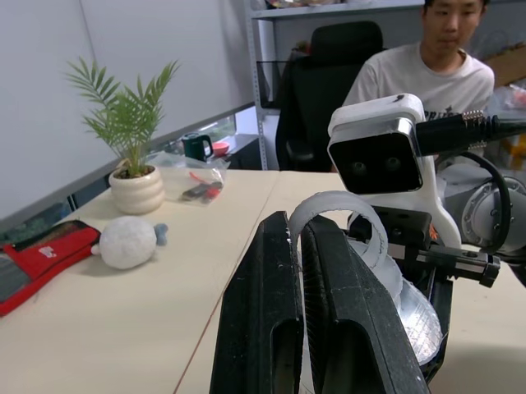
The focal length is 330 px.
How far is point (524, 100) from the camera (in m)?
1.284
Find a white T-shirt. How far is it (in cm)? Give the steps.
Position in the image: (397, 70)
Edges: (360, 70), (491, 93)
Apparent size = √((491 − 360)² + (93 − 70)²) = 133 px
Actual size ≈ 42.2 cm
Depth = focal length × actual size ÷ apparent size = 330 × 42.2 ÷ 133 = 104.7 cm
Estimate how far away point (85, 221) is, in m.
0.594
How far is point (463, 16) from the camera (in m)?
0.884
